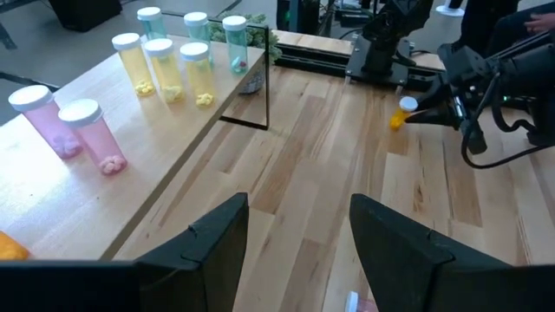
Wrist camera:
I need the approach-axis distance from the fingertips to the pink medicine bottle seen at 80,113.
10.0cm.

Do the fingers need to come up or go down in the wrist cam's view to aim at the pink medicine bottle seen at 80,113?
Up.

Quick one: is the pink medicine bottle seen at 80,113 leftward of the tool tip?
Yes.

